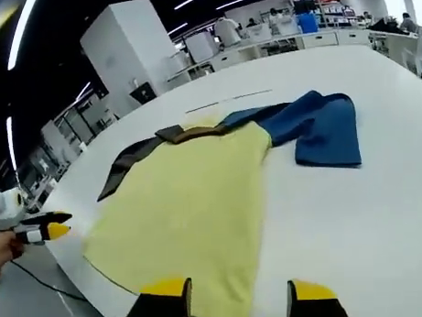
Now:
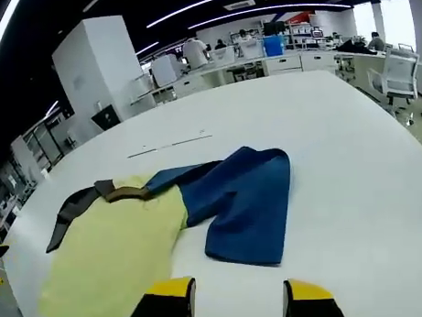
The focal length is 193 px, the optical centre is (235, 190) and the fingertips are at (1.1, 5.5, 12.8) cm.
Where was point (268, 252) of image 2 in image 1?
[350, 157]
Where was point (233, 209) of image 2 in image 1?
[313, 132]
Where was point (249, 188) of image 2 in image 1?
[322, 119]
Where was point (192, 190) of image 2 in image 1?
[269, 122]
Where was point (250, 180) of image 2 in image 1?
[321, 113]
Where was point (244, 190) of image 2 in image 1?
[320, 119]
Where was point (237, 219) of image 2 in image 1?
[319, 137]
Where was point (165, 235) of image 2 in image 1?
[252, 153]
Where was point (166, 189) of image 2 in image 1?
[242, 124]
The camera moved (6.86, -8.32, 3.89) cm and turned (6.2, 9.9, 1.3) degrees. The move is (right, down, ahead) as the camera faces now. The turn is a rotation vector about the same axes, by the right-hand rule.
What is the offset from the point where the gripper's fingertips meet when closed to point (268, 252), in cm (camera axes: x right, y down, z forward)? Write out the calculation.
Same point in image 1: (350, 157)
Lens distortion: too large to triangulate
Estimated depth ≈ 19.2 cm
Right of the camera ≈ 3.4 cm
Down from the camera ≈ 6.4 cm
Offset = (right, down, depth) - fingertips = (3.4, 6.4, 19.2) - (1.1, 5.5, 12.8) = (2.3, 0.9, 6.4) cm
Would the fingertips close on that exact spot? no
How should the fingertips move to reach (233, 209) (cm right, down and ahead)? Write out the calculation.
Same point in image 1: (313, 132)
Lens distortion: too large to triangulate
Estimated depth ≈ 24.1 cm
Right of the camera = (x - centre x) × depth / focal length = (233 - 235) × 24.1 / 193 = -0.2 cm
Down from the camera = (y - centre y) × depth / focal length = (209 - 190) × 24.1 / 193 = 2.4 cm
Offset = (right, down, depth) - fingertips = (-0.2, 2.4, 24.1) - (1.1, 5.5, 12.8) = (-1.3, -3.1, 11.3) cm
Would the fingertips close on that exact spot? no
